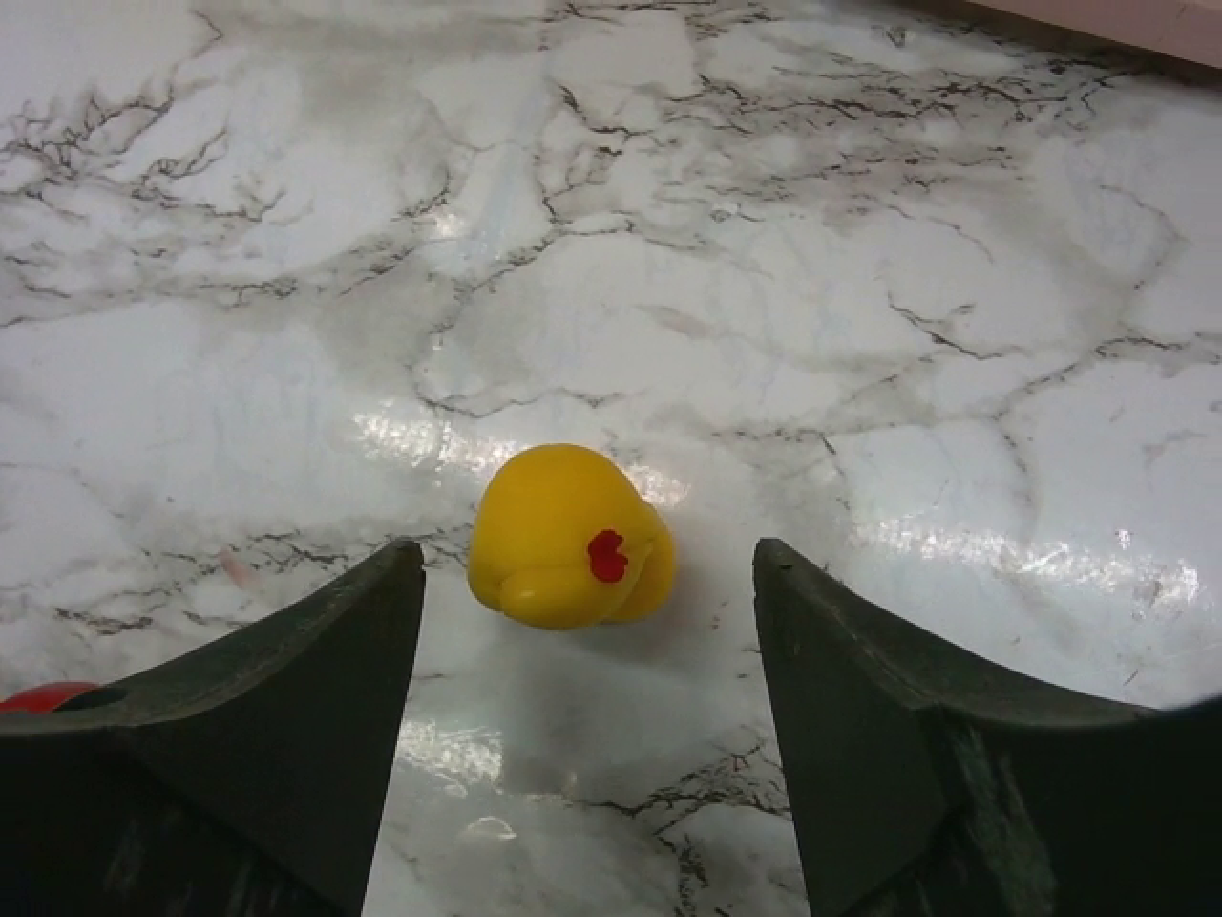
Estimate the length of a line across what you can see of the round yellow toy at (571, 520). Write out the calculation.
True size ≈ 3.5 cm
Edges: (571, 446), (571, 627)
Size in pixels = 627 − 446 = 181 px
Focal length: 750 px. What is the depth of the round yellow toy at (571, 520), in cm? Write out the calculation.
Depth = focal length × true size / size in pixels = 750 × 3.5 / 181 = 14.5 cm
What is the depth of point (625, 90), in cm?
21.2
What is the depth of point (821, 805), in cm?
10.1
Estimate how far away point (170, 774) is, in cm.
6.5
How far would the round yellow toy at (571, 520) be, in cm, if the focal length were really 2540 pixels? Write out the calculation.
Depth = focal length × true size / size in pixels = 2540 × 3.5 / 181 = 49.1 cm
